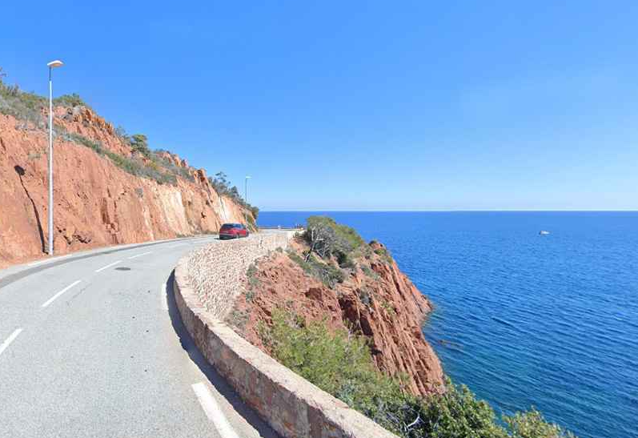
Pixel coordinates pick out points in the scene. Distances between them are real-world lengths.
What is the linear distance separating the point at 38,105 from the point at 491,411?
36.0 metres

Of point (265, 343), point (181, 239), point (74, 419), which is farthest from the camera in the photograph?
point (181, 239)

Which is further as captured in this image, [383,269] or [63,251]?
[383,269]

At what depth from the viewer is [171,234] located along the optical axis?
92.9ft

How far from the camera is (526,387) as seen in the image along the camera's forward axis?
16.6 meters

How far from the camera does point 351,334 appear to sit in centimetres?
1773

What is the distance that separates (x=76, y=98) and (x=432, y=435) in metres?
41.5

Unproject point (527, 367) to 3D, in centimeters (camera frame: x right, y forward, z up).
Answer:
(1239, 1850, -888)

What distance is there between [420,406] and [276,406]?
11.4 feet

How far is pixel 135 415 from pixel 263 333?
23.8ft

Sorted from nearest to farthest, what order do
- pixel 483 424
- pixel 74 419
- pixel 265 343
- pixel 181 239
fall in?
pixel 74 419 < pixel 483 424 < pixel 265 343 < pixel 181 239

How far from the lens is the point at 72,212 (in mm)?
18740

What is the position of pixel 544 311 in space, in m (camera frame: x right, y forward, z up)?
(20.44, 28.16, -8.37)

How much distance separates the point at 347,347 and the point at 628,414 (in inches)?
547

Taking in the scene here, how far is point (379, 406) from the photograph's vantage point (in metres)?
5.11

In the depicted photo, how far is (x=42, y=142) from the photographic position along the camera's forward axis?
62.2 ft

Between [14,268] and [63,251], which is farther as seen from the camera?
[63,251]

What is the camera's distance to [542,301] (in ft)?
101

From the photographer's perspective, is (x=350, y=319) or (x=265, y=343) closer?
(x=265, y=343)

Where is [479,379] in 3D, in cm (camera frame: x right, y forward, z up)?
(903, 1757, -909)

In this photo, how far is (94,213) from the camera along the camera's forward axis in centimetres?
2041

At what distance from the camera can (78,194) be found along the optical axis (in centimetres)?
1982

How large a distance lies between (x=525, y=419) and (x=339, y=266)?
782 inches
